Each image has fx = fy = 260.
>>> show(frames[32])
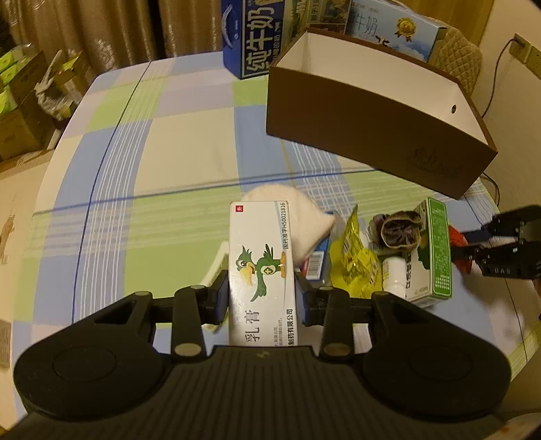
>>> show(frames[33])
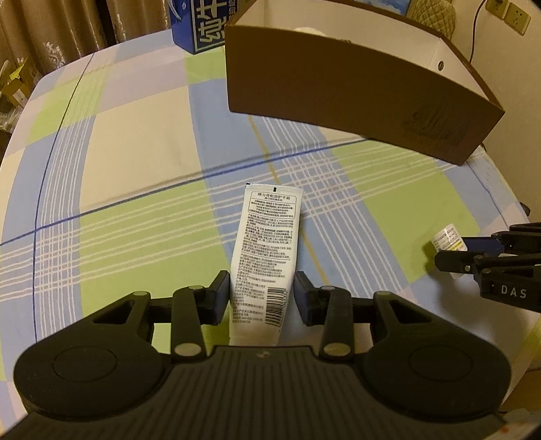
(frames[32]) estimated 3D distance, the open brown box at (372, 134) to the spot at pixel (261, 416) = 34 cm
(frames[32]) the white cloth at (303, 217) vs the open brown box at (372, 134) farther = the open brown box
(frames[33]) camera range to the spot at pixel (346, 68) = 21 cm
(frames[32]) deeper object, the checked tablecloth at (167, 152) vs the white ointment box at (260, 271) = the checked tablecloth
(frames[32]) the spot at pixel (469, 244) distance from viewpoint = 26 cm
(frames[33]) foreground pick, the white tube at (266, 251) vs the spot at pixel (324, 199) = the white tube at (266, 251)
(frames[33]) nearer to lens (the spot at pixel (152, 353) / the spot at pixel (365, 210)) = the spot at pixel (152, 353)
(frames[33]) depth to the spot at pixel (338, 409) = 4 cm
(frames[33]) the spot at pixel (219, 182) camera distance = 25 cm
